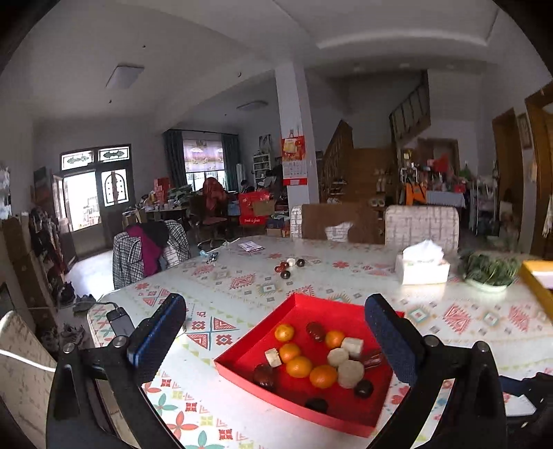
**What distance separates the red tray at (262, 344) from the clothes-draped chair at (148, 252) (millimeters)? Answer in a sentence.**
From the red tray at (262, 344) to the clothes-draped chair at (148, 252) it is 916 mm.

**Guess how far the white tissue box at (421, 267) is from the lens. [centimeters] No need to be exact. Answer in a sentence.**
The distance between the lens and the white tissue box at (421, 267) is 43 cm.

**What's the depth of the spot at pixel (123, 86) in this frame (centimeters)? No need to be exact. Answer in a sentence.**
From the viewpoint of this photo, the spot at pixel (123, 86) is 239 cm away.

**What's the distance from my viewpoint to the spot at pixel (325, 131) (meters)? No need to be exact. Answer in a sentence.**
Measured from the camera, the spot at pixel (325, 131) is 4.73 m away.

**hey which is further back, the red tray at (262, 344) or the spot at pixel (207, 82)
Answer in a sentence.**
Of the red tray at (262, 344) and the spot at pixel (207, 82), the one with the larger depth is the spot at pixel (207, 82).

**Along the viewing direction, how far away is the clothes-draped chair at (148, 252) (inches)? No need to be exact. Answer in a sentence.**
The clothes-draped chair at (148, 252) lies at roughly 38 in from the camera.

